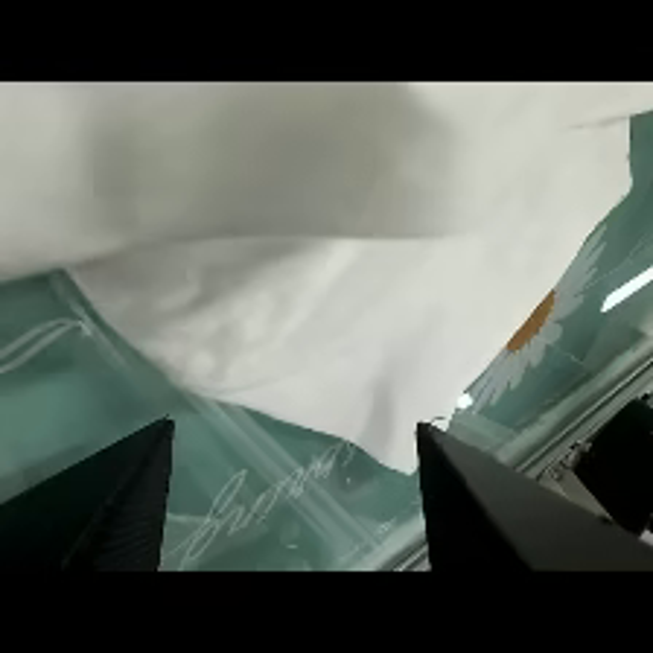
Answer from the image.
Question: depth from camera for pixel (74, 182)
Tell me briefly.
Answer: I'd estimate 5.6 in.

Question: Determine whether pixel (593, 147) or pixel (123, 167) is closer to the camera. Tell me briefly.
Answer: Pixel (123, 167) is the nearer one.

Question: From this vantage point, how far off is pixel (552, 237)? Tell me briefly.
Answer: Somewhere near 12.7 in.

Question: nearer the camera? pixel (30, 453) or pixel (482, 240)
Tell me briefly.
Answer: Pixel (30, 453) is closer to the camera.

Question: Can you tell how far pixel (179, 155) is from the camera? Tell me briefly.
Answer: Roughly 6.1 in from the viewpoint.

